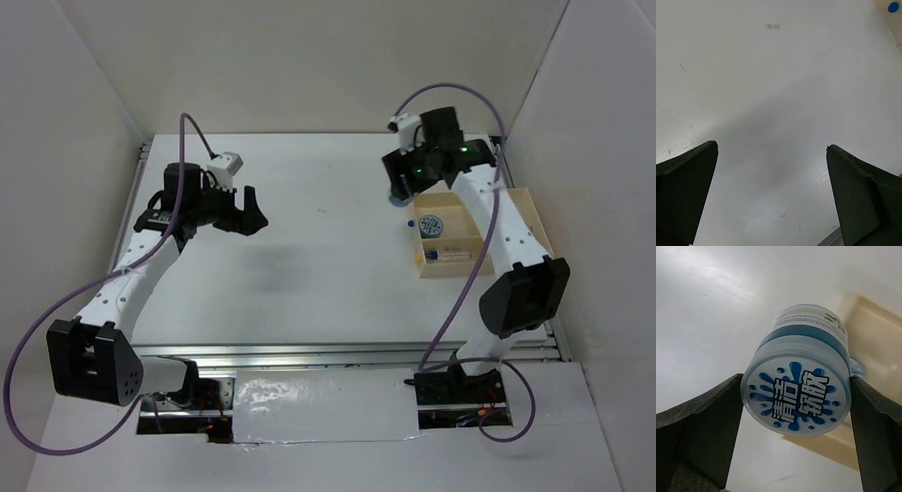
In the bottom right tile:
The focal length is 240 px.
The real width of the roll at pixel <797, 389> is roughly 5.6 centimeters.
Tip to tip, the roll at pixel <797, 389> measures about 8.4 centimeters.
